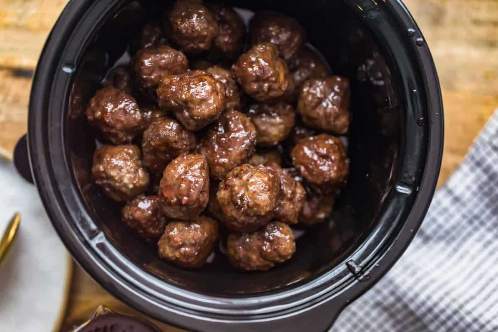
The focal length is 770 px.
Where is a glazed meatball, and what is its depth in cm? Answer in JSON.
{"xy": [228, 143], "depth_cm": 37.2}
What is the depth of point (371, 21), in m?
0.36
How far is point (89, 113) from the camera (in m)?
0.38
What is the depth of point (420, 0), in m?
0.46
